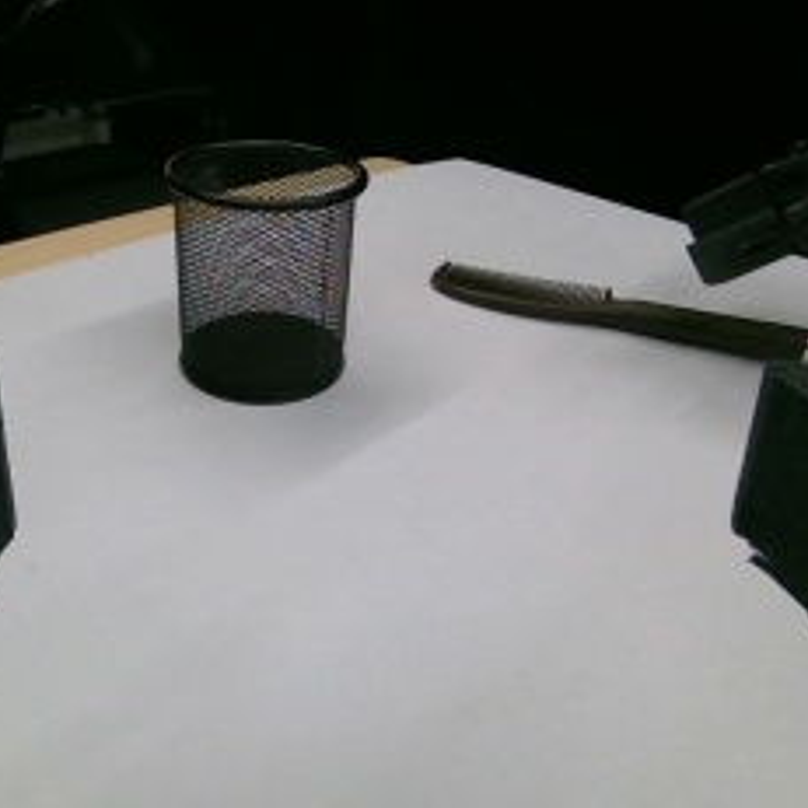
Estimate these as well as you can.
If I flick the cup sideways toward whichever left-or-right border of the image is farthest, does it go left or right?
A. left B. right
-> B. right
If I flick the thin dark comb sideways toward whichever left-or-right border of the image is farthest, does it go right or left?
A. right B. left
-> B. left
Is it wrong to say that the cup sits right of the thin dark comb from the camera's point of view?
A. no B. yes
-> B. yes
